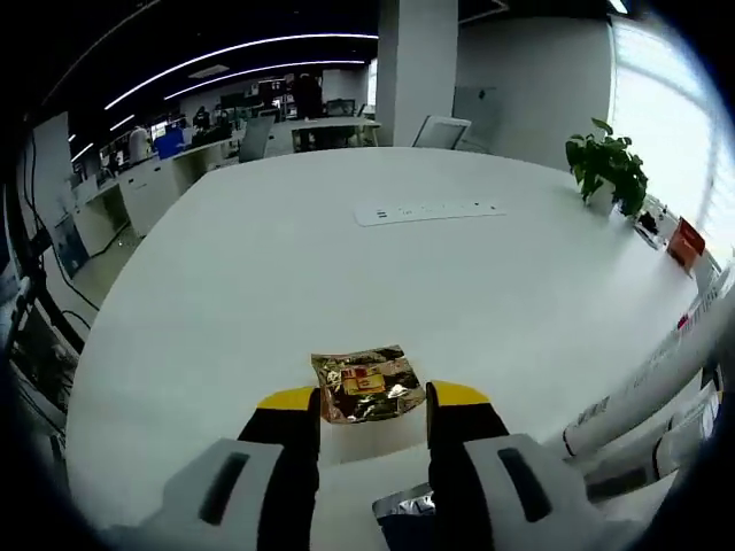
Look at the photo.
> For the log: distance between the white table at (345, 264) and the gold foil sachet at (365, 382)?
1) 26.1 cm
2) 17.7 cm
2) 17.7 cm
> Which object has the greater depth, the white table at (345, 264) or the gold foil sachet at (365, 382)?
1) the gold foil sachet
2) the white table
2) the white table
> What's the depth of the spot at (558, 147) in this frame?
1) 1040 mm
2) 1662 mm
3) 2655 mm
2) 1662 mm
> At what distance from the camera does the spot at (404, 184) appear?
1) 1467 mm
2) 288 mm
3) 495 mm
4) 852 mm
3) 495 mm
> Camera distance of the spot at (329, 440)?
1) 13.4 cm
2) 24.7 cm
1) 13.4 cm
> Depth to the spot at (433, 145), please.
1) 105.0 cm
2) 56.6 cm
1) 105.0 cm
